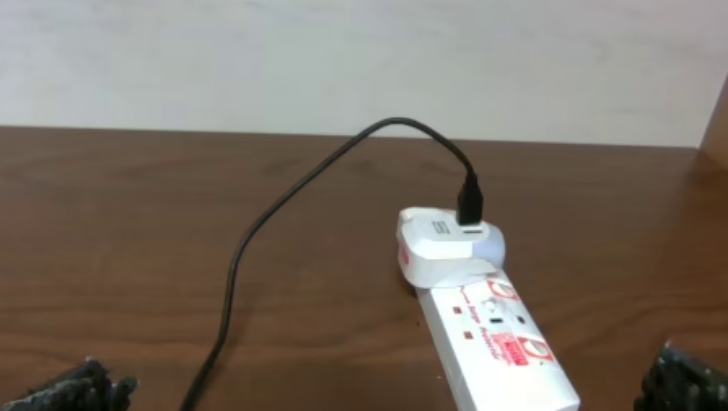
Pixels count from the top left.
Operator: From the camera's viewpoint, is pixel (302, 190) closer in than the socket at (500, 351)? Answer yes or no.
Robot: No
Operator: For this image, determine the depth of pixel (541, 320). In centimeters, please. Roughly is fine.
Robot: 37cm.
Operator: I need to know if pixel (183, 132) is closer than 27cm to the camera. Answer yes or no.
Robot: No
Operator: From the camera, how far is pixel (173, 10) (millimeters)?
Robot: Close to 527mm.
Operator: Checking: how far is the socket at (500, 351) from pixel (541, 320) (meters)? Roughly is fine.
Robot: I get 0.08m.
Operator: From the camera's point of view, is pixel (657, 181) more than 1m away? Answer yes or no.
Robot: No
